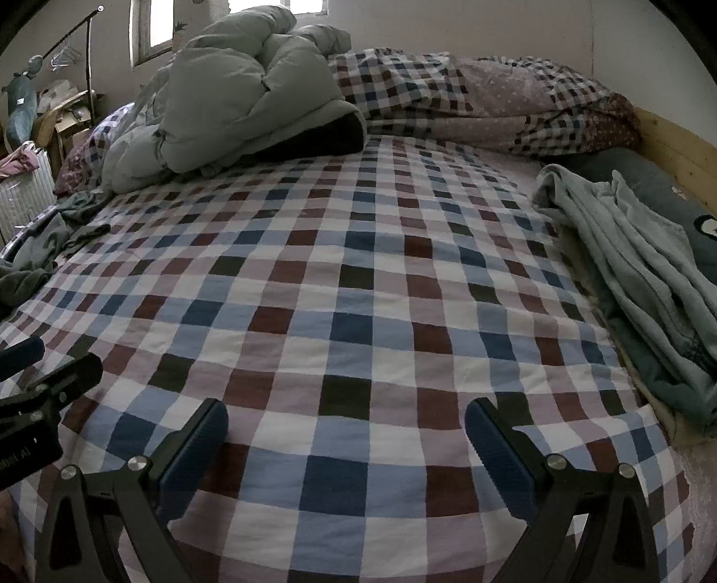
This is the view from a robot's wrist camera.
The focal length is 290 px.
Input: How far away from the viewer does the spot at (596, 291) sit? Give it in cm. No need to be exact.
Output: Approx. 23 cm
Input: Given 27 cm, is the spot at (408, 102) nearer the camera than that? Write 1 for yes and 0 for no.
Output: 0
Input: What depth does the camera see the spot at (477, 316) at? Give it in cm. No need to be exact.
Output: Approx. 19 cm
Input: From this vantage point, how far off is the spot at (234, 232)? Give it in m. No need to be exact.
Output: Approx. 0.25 m
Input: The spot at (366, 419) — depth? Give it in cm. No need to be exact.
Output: Approx. 13 cm
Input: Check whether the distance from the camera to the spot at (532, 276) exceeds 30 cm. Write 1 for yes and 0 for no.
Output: 0
